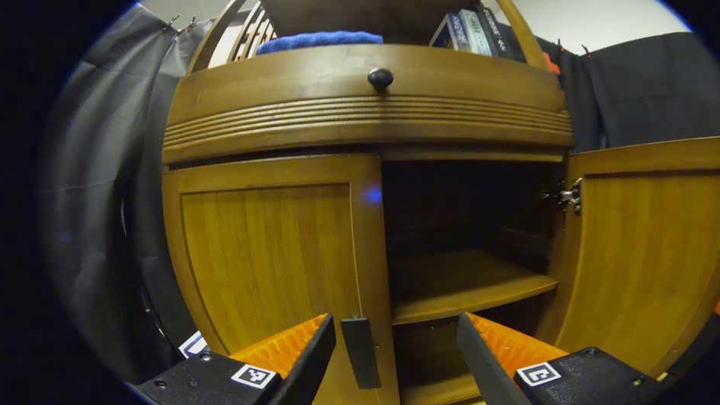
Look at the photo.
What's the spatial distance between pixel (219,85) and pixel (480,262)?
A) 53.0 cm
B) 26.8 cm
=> A
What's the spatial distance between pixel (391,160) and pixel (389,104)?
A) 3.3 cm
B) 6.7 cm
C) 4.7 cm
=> B
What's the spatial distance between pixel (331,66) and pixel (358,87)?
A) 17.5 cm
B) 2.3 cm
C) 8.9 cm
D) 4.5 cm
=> D
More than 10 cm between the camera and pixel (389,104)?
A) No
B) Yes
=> B
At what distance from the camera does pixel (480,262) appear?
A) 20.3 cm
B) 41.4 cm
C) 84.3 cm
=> B
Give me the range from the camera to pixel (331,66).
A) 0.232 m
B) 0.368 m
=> A
